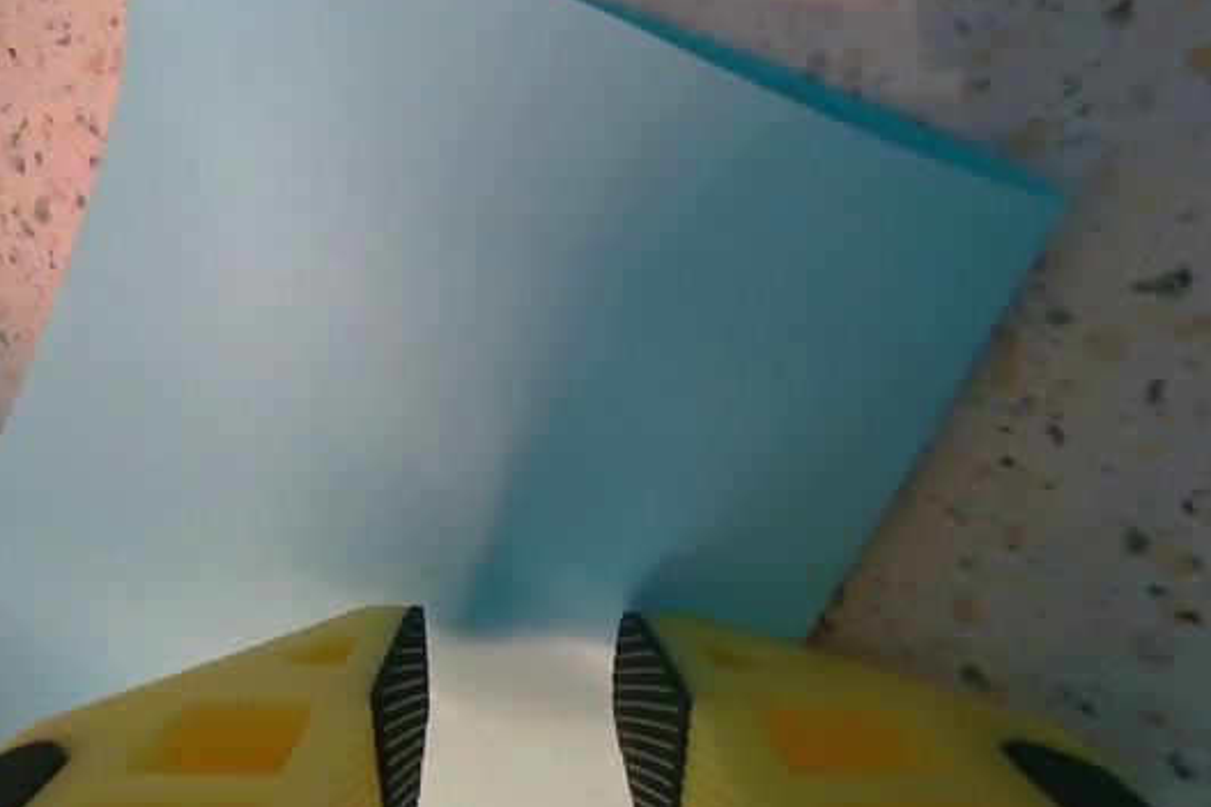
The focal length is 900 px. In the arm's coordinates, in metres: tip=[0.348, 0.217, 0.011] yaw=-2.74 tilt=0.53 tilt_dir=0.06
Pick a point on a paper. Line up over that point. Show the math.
Paper: pixel (474, 306)
Going straight down, the gripper lands at: (548, 626)
Error right in the picture ≈ -0.007 m
Error up in the picture ≈ 0.035 m
Picture right, in the arm's axes = (cos(yaw), sin(yaw)) = (cos(-2.74), sin(-2.74)) = (-0.920, -0.391)
Picture up, in the arm's axes = (-sin(yaw), cos(yaw)) = (0.391, -0.920)
Move = error right * picture right + error up * picture up = -0.007 * (-0.920, -0.391) + 0.035 * (0.391, -0.920) = (0.020, -0.029) m
Target = tip + move = (0.348, 0.217) + (0.020, -0.029) = (0.368, 0.188) m
Length of the move = sqrt(0.020^2 + (-0.029)^2) = 0.035 m
Lined up before moving (within 0.02 m)? 0.035 >= 0.02, so no
